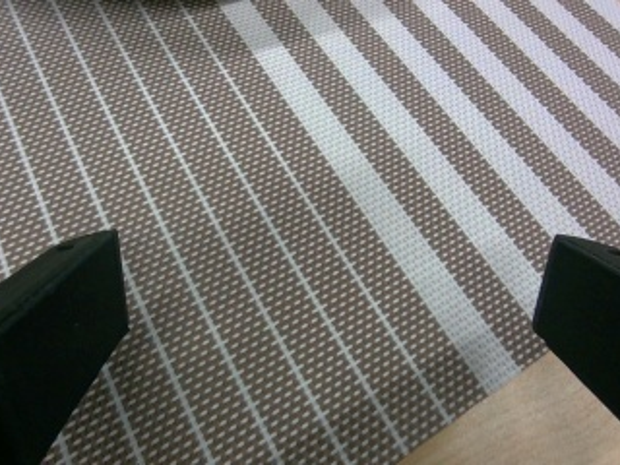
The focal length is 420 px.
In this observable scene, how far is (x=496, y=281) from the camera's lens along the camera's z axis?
0.116 m

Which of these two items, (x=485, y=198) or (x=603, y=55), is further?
(x=603, y=55)

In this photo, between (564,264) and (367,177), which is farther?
(367,177)

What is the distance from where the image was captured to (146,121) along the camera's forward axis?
0.402 ft

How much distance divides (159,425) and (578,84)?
171 millimetres

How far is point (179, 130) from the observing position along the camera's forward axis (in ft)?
0.403

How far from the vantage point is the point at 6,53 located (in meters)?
0.126

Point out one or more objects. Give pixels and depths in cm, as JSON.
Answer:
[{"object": "placemat", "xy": [287, 214], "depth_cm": 11.6}]

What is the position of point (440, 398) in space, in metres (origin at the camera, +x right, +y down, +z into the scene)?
(0.031, 0.039, 0.101)

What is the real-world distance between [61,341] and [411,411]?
76 millimetres

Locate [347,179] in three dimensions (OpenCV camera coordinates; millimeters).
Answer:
(11, -16, 123)

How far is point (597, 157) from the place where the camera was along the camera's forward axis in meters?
0.140

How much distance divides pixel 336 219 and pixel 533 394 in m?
0.065

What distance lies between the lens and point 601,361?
0.075 m

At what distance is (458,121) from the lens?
0.454ft

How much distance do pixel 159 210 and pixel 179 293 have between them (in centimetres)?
2.4

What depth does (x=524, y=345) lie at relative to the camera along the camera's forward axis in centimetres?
10.9

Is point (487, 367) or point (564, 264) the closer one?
point (564, 264)
